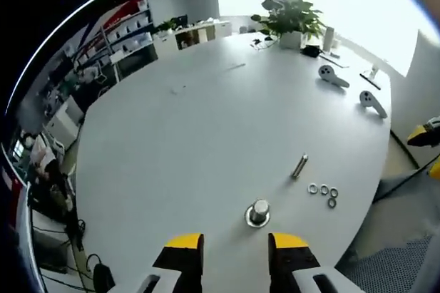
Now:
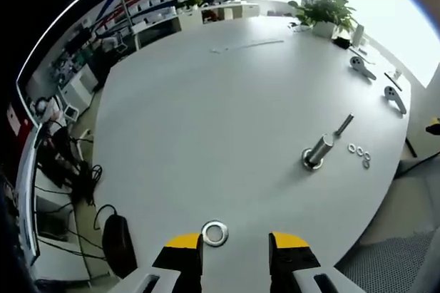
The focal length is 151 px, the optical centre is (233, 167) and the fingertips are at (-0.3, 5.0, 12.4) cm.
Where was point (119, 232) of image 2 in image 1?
[105, 278]
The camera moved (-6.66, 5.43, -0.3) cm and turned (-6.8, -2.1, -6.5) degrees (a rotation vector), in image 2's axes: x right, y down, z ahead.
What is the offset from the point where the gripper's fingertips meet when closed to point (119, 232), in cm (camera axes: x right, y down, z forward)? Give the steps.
Same point in image 1: (105, 278)
Lens distortion: too large to triangulate
Depth ~ 16.8 cm
Right of the camera ~ -17.7 cm
Down from the camera ~ 10.0 cm
Offset = (right, down, depth) - fingertips = (-17.7, 10.0, 16.8) - (-0.3, 5.0, 12.4) = (-17.4, 5.0, 4.4) cm
Would closing now pinch that exact spot? no
